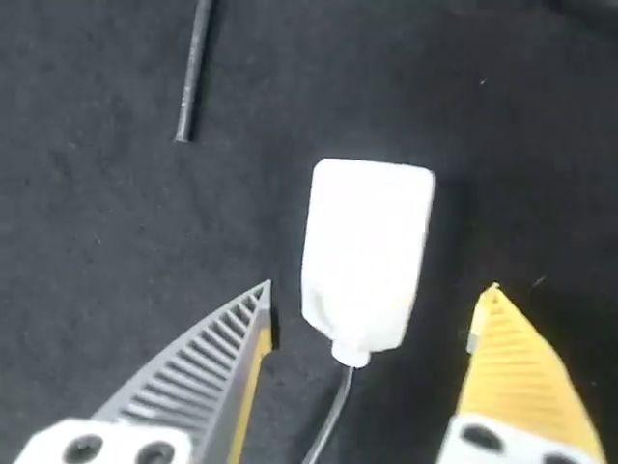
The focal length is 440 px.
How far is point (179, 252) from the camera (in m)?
0.145
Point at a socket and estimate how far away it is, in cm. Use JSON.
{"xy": [367, 243], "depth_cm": 10.9}
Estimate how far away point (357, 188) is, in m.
0.110
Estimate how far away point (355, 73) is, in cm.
13.3
